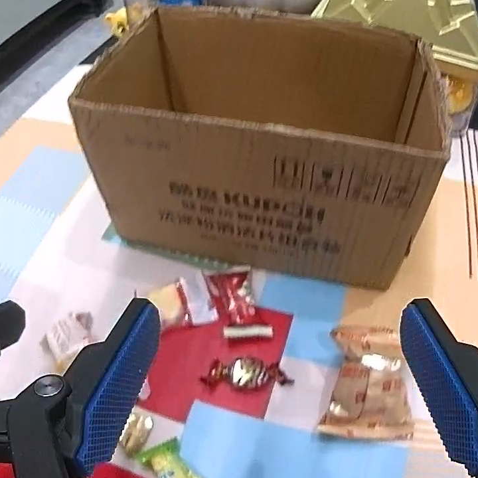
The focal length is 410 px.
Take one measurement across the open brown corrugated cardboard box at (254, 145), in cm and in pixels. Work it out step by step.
True size ≈ 20.7 cm
Opposite edges: (233, 265), (279, 14)
Size in the image = √((279 − 233)² + (265 − 14)²) = 255 px
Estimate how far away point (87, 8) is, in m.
1.655
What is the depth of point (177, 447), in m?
0.226
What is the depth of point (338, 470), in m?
0.222
